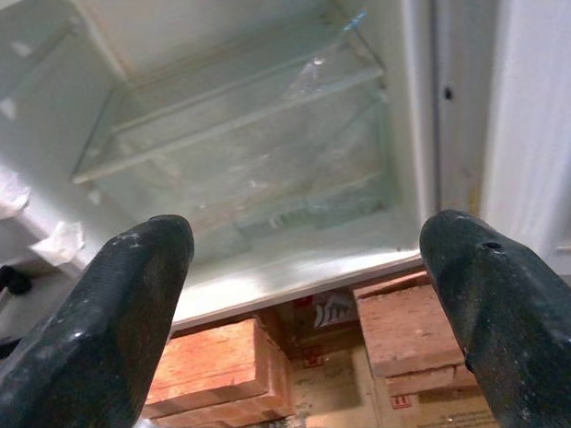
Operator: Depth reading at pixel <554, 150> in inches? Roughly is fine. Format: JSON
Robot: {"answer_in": 9}
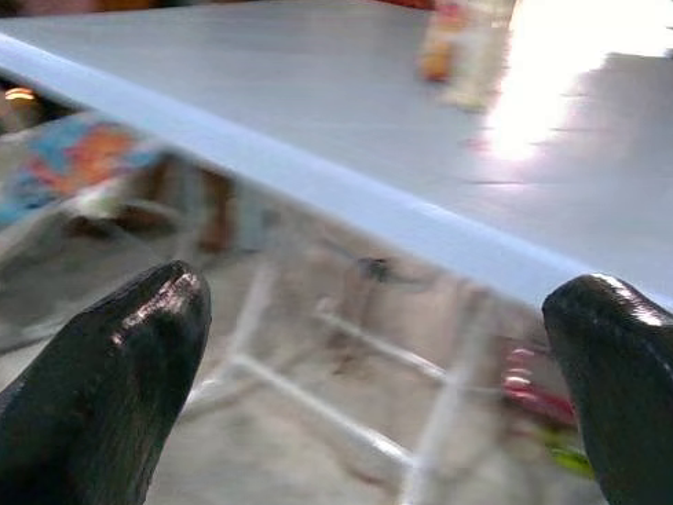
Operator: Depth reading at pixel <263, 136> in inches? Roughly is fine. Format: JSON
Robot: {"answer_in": 17}
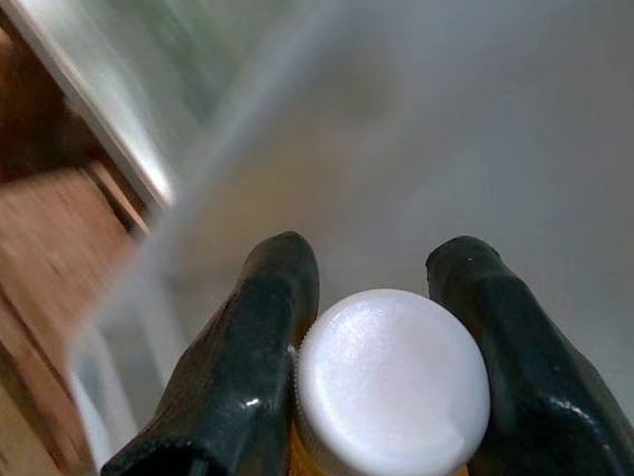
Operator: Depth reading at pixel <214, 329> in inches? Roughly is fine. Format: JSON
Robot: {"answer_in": 3}
